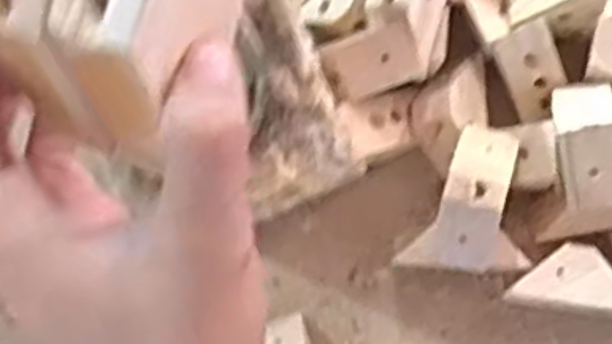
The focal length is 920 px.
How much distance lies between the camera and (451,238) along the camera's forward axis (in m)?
0.546

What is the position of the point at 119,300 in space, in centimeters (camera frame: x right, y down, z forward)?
(-4.8, 3.3, 25.4)

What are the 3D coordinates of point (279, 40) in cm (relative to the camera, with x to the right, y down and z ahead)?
(-1.3, -6.9, 48.4)

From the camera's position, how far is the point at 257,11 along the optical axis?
19.35 inches

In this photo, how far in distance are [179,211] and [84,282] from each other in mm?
34

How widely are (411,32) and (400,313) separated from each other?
0.177 meters

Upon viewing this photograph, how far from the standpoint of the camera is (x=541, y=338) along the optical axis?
1.894 ft

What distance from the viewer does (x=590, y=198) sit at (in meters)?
0.532

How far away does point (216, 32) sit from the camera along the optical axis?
251mm

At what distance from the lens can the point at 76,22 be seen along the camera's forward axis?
0.811ft

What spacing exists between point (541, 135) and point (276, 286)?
0.197m

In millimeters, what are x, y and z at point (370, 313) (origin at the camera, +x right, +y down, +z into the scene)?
(42, 89, 596)

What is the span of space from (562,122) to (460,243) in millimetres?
93

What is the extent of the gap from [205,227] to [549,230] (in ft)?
1.207

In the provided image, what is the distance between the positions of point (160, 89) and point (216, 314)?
0.201ft

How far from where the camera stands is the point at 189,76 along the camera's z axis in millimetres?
244

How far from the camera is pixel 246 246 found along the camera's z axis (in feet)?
0.822

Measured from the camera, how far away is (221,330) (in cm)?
25.7
